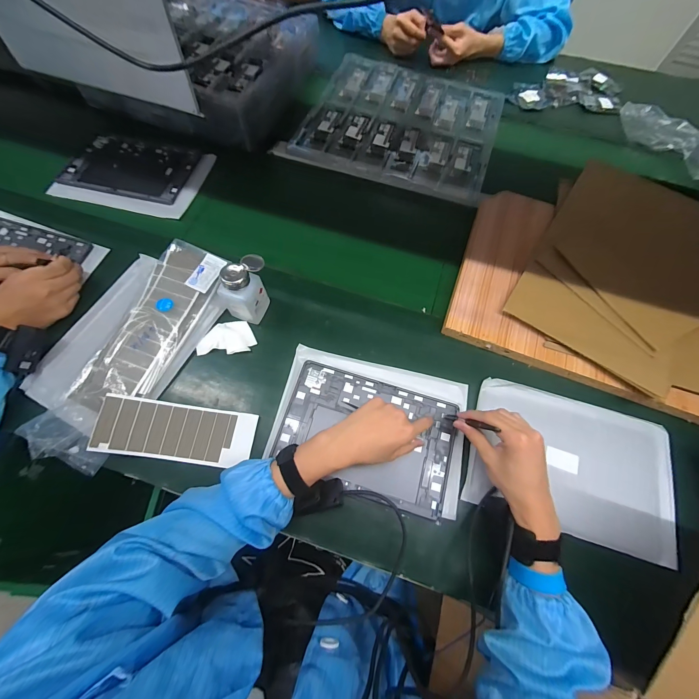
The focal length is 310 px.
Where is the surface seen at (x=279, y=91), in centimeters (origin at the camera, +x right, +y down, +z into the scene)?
(-16.1, -58.9, 70.1)

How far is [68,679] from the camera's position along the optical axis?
0.706 feet

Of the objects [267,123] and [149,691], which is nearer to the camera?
[149,691]

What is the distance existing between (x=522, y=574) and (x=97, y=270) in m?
0.794

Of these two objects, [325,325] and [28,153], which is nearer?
[325,325]

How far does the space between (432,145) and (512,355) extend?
1.811 ft

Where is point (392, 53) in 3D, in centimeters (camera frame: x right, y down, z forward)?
(12.4, -85.6, 88.6)

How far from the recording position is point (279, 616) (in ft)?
1.199

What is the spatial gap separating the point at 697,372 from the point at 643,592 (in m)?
0.345

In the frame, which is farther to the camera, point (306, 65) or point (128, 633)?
point (306, 65)

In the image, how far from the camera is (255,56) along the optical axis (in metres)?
0.697

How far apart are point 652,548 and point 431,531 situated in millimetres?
302

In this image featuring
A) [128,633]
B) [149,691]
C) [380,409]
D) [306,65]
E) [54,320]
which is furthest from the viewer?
[306,65]

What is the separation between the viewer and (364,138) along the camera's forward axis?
719mm

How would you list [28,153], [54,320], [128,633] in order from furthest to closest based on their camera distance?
[28,153]
[54,320]
[128,633]

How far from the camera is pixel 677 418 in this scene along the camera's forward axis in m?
0.486

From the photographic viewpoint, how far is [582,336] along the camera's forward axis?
0.502 meters

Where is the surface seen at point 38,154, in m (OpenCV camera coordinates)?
(-1.047, -0.655, 1.033)

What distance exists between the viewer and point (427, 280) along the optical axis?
59.0cm

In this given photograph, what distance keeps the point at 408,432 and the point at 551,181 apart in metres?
0.681

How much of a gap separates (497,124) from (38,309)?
1028mm

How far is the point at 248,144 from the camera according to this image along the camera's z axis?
0.680m

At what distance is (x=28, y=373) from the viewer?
0.479 metres
